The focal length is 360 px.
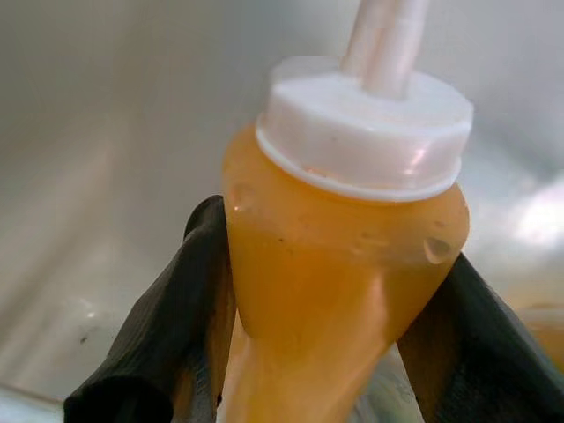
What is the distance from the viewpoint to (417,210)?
2.67 inches

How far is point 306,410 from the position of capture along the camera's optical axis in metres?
0.078

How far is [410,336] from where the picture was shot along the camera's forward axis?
72 mm

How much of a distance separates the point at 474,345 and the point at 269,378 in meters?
0.041

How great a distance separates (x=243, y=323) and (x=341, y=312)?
21 millimetres

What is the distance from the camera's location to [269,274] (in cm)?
6.4

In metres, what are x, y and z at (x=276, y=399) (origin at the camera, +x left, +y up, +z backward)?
(0.001, -0.042, -0.079)

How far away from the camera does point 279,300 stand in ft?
0.214

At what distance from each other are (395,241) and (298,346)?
0.028 m

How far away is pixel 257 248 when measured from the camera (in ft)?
0.208

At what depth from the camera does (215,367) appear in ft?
0.215

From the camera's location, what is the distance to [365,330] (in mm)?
65

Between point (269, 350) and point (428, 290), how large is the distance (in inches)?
1.32

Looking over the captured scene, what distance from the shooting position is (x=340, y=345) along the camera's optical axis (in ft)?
0.222

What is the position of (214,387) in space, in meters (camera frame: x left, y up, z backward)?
(0.013, -0.034, -0.067)

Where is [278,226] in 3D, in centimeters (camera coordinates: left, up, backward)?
(0.1, -0.3, -6.1)
